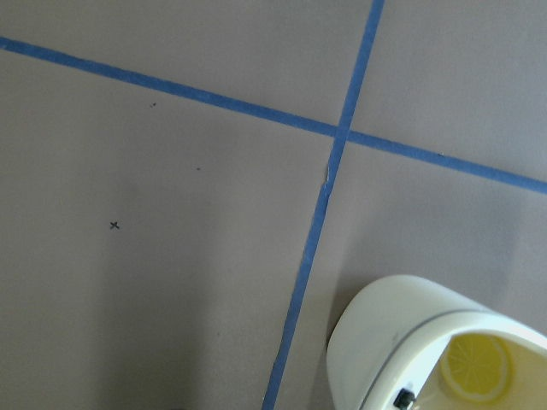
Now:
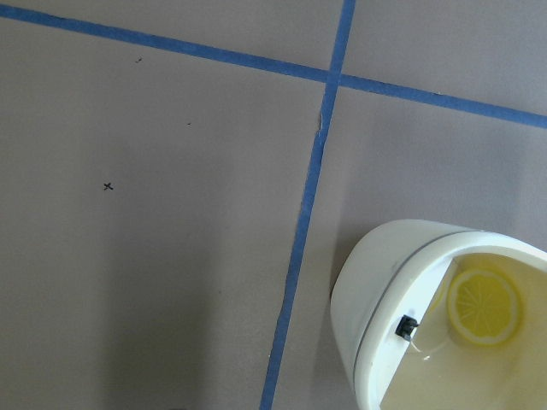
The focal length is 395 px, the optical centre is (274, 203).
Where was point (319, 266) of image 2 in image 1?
[317, 313]
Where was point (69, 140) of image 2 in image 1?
[80, 178]
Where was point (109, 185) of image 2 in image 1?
[116, 224]
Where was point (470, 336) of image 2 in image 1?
[460, 391]
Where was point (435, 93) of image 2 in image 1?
[438, 153]
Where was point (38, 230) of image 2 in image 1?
[42, 264]
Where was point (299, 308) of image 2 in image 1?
[295, 354]
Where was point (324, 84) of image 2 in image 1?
[332, 139]
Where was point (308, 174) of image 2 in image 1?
[312, 224]
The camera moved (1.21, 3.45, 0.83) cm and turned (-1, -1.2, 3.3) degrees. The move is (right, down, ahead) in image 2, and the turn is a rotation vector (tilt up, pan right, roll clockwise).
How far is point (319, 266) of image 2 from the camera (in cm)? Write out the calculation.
In image 1: (317, 313)
Lens distortion: small
With the camera's turn undone = (317, 313) rotated by (1, 1.2, -3.3) degrees = (331, 303)
Disparity in y = 303 - 266 = 37 px
Pixels from centre = 303 - 203 = 100 px
Depth = (focal length · move down - pixels from centre · move ahead) / disparity = (395 · 3.45 - 100 · 0.83) / 37 = (1362.75 - 83) / 37 = 1279.75 / 37 = 34.6 cm
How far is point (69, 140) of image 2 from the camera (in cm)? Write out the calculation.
In image 1: (80, 178)
Lens distortion: small
With the camera's turn undone = (80, 178) rotated by (1, 1.2, -3.3) degrees = (89, 182)
Disparity in y = 182 - 140 = 42 px
Pixels from centre = 182 - 203 = -21 px
Depth = (focal length · move down - pixels from centre · move ahead) / disparity = (395 · 3.45 - (-21) · 0.83) / 42 = (1362.75 - (-17.43)) / 42 = 1380.18 / 42 = 32.9 cm
